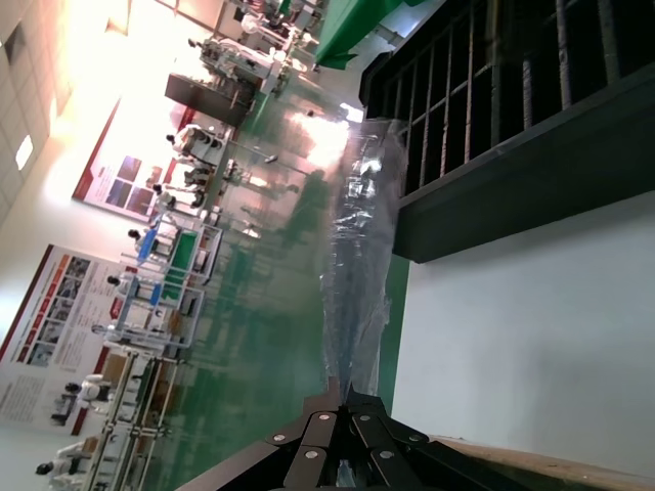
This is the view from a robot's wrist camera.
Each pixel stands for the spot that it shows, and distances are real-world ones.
1. What's the as-the-crow-flies distance from pixel [250, 244] to pixel [68, 418]?
4.13m.
2. camera to pixel [29, 126] distance pls
6.05m.
3. is pixel [140, 131] nearer to camera compared to pixel [250, 244]
No.
